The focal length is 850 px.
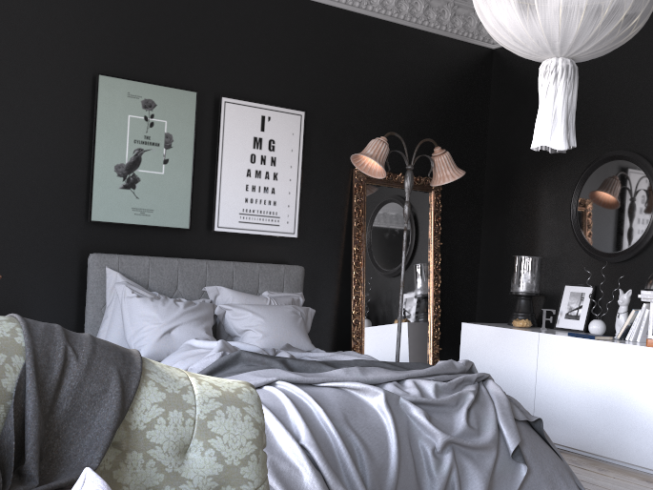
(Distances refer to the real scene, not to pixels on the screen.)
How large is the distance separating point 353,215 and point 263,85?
135cm

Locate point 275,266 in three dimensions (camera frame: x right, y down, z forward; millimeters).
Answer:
(-410, 176, 6884)

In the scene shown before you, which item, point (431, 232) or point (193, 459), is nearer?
point (193, 459)

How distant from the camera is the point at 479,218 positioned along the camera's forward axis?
8266mm

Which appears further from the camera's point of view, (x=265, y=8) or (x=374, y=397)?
(x=265, y=8)

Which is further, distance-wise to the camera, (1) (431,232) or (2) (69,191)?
(1) (431,232)

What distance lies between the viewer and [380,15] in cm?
755

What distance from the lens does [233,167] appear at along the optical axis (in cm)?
678

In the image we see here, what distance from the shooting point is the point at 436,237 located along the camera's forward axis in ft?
25.8

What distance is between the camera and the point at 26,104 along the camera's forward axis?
598 cm

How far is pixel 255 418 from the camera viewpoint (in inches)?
94.2

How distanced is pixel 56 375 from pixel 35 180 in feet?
14.0

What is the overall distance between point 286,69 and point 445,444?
12.5 ft

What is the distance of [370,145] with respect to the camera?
264 inches

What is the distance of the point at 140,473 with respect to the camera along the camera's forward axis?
215 centimetres

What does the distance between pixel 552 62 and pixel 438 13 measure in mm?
4530

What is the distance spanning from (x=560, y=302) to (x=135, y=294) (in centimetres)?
362

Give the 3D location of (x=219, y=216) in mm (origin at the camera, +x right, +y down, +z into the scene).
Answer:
(-841, -220, 6717)

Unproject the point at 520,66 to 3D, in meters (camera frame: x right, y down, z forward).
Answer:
(1.82, -1.68, 8.00)

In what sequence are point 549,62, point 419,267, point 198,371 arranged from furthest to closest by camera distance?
1. point 419,267
2. point 198,371
3. point 549,62

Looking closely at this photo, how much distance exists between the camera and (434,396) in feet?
15.2

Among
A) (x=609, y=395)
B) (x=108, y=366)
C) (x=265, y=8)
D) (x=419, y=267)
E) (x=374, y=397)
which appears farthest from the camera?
(x=419, y=267)

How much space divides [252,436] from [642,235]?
513 centimetres
